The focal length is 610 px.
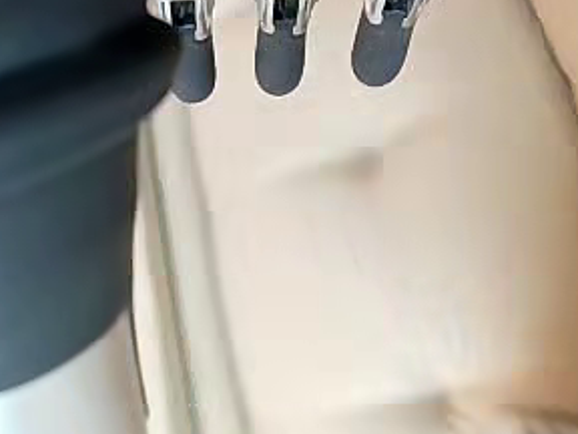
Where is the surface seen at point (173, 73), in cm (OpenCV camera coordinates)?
(-1.4, -1.7, 6.9)

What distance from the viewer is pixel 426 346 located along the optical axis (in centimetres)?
53.9

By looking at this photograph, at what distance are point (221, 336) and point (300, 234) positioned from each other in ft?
0.46

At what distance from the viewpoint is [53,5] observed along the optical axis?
54 millimetres

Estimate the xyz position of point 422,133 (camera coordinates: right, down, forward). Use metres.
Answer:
(0.121, -0.077, 0.564)

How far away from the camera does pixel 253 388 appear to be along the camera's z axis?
621mm

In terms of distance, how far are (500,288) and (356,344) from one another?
13.2 centimetres

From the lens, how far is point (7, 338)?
0.07 meters

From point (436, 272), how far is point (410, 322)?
0.158 feet

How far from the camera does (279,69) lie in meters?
0.19

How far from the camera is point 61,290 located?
0.07 m

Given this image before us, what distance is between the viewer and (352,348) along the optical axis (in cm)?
56.7

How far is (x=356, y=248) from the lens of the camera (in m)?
0.58

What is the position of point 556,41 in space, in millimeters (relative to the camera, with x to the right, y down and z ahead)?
(234, -155, 539)

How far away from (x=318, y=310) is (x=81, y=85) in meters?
0.54

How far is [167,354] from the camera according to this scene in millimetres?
662

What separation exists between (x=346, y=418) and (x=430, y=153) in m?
0.24
